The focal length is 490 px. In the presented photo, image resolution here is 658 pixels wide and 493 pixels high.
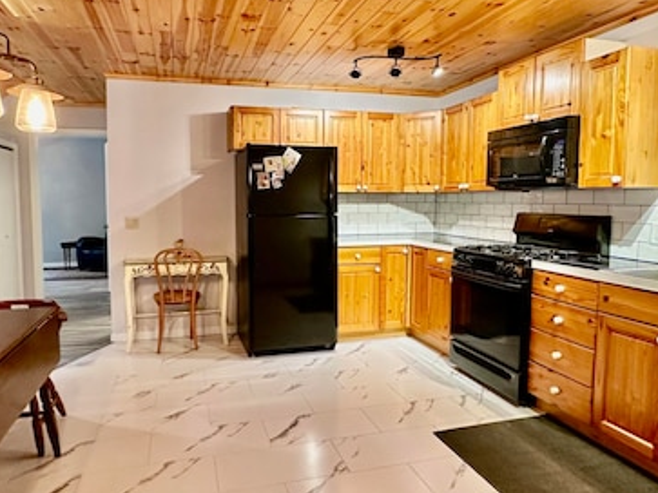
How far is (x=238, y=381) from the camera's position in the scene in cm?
362

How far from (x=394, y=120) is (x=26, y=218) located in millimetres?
4096

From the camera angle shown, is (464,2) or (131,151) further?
(131,151)

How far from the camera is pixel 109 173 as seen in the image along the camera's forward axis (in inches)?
173

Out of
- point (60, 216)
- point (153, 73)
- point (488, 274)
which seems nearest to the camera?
point (488, 274)

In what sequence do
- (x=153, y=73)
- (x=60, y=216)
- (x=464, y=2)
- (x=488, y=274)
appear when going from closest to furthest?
1. (x=464, y=2)
2. (x=488, y=274)
3. (x=153, y=73)
4. (x=60, y=216)

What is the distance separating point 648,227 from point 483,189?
1295 mm

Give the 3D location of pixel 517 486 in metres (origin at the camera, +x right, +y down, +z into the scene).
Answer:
(0.88, 1.13, 2.41)

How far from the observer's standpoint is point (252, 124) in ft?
14.2

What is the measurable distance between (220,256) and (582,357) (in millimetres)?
3110

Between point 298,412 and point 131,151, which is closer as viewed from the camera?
point 298,412

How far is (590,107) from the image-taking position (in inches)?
123

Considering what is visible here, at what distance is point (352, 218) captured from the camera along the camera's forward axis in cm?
513

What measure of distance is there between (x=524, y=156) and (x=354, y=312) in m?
1.99

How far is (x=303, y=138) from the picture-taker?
4.49 m

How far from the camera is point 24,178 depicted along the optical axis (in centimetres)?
514

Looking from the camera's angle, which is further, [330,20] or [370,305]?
[370,305]

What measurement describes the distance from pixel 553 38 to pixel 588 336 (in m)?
2.22

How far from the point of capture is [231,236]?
189 inches

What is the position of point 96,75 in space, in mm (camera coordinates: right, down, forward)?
(-2160, -1590, 4370)

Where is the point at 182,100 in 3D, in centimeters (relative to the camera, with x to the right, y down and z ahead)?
(-140, -139, 452)

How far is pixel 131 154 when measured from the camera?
4.45m

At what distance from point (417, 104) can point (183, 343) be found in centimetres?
342
